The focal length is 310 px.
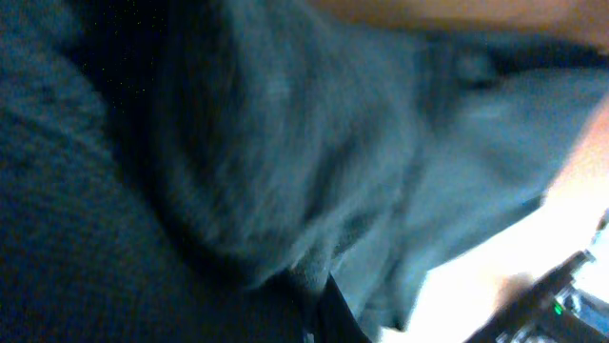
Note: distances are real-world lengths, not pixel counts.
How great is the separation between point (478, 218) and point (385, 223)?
96mm

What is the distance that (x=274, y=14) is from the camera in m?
0.101

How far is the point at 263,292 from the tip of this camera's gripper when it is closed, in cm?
1.7

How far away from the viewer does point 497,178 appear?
0.222 m

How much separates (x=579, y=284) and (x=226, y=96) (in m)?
0.661

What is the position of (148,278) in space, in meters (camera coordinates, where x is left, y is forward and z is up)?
(0.046, 0.091, -0.031)

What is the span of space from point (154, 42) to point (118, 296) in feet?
0.245

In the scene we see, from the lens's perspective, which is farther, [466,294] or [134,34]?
[466,294]

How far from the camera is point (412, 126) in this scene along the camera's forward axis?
0.164 m

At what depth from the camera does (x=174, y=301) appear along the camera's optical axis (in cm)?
8.9

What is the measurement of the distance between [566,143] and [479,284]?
6.25 inches

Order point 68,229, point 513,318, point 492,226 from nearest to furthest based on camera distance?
1. point 68,229
2. point 492,226
3. point 513,318

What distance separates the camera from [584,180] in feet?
1.251

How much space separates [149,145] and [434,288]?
0.252 m

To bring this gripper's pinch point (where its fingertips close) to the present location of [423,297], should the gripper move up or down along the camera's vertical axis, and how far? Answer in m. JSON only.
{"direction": "down", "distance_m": 0.071}

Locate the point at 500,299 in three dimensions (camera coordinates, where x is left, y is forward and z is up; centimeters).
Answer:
(-24.9, 38.9, -16.2)

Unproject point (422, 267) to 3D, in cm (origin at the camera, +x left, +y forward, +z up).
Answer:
(-8.1, 21.4, -6.6)

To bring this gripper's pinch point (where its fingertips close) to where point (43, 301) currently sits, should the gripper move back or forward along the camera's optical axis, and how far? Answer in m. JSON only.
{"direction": "back", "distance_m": 0.018}

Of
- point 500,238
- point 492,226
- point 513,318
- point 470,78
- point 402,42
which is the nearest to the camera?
point 402,42

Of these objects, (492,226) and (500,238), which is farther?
(500,238)

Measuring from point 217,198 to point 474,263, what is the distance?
276mm

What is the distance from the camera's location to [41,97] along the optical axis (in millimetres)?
84

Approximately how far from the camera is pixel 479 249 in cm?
28.1

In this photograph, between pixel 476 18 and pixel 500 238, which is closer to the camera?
pixel 476 18

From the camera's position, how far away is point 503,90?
0.189 m

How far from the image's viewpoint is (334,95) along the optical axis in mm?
127

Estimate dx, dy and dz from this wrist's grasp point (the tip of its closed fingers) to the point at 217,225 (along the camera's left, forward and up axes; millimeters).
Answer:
(29, 9, 16)
